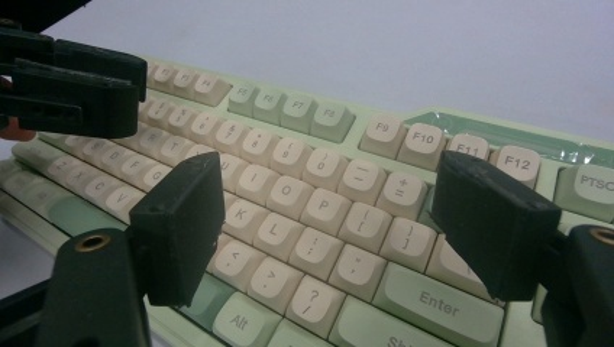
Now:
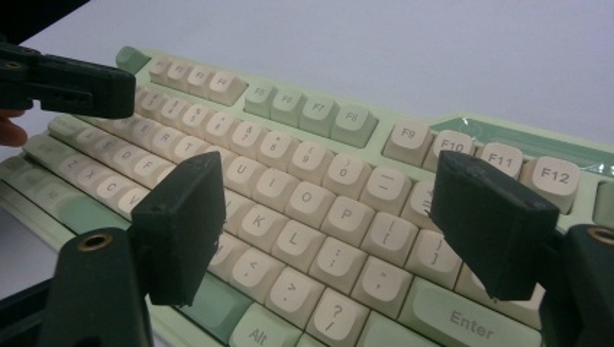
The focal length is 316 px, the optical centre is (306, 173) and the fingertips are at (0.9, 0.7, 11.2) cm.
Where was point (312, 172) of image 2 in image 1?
[291, 166]
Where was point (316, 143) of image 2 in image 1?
[296, 139]
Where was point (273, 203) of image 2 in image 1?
[255, 197]
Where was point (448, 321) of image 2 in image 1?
[417, 301]
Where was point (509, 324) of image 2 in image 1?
[473, 302]
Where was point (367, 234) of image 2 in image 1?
[343, 224]
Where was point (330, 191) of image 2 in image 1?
[309, 184]
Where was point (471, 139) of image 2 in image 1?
[441, 131]
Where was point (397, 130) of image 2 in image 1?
[372, 125]
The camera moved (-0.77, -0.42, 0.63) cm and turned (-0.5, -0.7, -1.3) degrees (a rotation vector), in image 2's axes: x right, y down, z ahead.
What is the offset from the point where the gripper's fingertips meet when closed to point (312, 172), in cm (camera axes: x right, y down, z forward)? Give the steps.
Same point in image 1: (291, 166)
Lens distortion: small
Without the rotation = (291, 166) rotated by (0.5, 0.7, 1.3) degrees = (295, 163)
Shift in x = 295 - 312 = -17 px
Pixels from centre = 295 - 306 = -11 px
Depth = (focal length * move right - pixels from centre * move ahead) / shift = (316 * (-0.77) - (-11) * 0.63) / (-17) = (-243.32 - (-6.93)) / (-17) = -236.39 / (-17) = 13.9 cm
Right of the camera = (x - centre x) * depth / focal length = (312 - 306) * 13.9 / 316 = 0.3 cm
Down from the camera = (y - centre y) * depth / focal length = (172 - 173) * 13.9 / 316 = 0.0 cm
From the fingertips = (right, down, depth) - fingertips = (0.3, 0.0, 13.9) - (0.9, 0.7, 11.2) = (-0.6, -0.7, 2.7) cm
Would closing now pinch that exact spot? no
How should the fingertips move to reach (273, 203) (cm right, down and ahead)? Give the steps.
Same point in image 1: (255, 197)
Lens distortion: small
Without the rotation = (255, 197) rotated by (0.5, 0.7, 1.3) degrees = (258, 193)
Shift in x = 258 - 273 = -15 px
Pixels from centre = 258 - 306 = -48 px
Depth = (focal length * move right - pixels from centre * move ahead) / shift = (316 * (-0.77) - (-48) * 0.63) / (-15) = (-243.32 - (-30.24)) / (-15) = -213.08 / (-15) = 14.2 cm
Right of the camera = (x - centre x) * depth / focal length = (273 - 306) * 14.2 / 316 = -1.5 cm
Down from the camera = (y - centre y) * depth / focal length = (203 - 173) * 14.2 / 316 = 1.3 cm
From the fingertips = (right, down, depth) - fingertips = (-1.5, 1.3, 14.2) - (0.9, 0.7, 11.2) = (-2.4, 0.6, 3.0) cm
Would closing now pinch that exact spot? no
